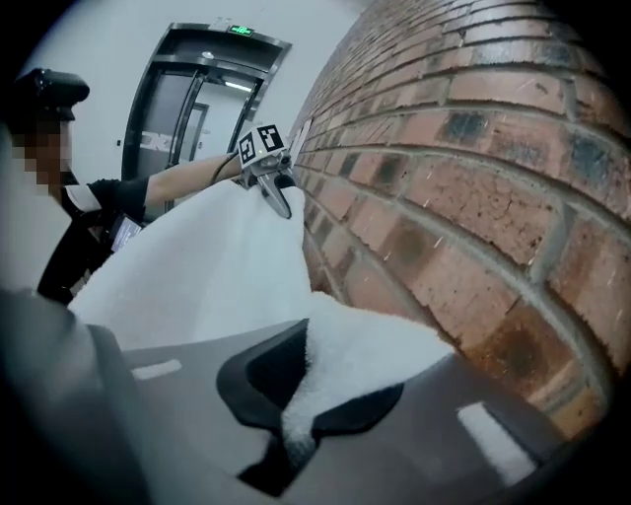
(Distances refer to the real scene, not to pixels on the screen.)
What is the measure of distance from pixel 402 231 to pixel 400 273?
0.122 ft

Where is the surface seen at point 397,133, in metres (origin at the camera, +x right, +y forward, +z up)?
(0.097, 0.138, 0.138)

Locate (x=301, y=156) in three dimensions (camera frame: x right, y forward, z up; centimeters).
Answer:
(-6.7, 58.2, 40.3)

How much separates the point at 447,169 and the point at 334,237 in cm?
15.9

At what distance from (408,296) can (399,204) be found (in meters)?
0.083

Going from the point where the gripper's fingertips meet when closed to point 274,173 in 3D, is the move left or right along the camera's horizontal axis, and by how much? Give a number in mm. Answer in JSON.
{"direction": "left", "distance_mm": 82}

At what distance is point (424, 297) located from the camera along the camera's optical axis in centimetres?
9.1

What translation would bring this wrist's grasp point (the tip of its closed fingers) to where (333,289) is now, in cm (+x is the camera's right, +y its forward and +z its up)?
(2.9, 8.4, 0.1)

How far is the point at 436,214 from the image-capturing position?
94mm

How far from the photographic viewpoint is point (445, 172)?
0.292ft

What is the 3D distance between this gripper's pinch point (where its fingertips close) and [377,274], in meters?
0.077

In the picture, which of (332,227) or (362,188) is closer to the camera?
(362,188)

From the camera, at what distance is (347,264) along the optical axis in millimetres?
178

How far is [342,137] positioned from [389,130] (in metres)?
0.151

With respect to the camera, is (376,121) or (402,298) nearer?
(402,298)

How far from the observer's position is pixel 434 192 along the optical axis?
0.097 metres

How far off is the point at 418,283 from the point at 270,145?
31.7cm

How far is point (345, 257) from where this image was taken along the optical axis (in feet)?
0.604

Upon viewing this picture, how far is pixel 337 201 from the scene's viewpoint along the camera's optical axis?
9.15 inches

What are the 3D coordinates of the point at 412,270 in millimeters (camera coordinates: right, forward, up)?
(75, 104, -17)

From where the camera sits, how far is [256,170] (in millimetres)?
260

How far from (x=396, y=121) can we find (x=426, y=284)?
195 mm

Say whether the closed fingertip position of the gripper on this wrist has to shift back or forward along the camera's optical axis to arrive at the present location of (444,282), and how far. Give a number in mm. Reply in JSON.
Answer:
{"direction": "back", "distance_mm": 26}

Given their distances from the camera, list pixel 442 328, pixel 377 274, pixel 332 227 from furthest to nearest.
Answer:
pixel 332 227, pixel 377 274, pixel 442 328

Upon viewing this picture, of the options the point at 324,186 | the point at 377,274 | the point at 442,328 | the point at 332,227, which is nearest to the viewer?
the point at 442,328

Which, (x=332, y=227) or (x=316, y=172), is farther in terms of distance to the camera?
(x=316, y=172)

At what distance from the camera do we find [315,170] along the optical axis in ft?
1.228
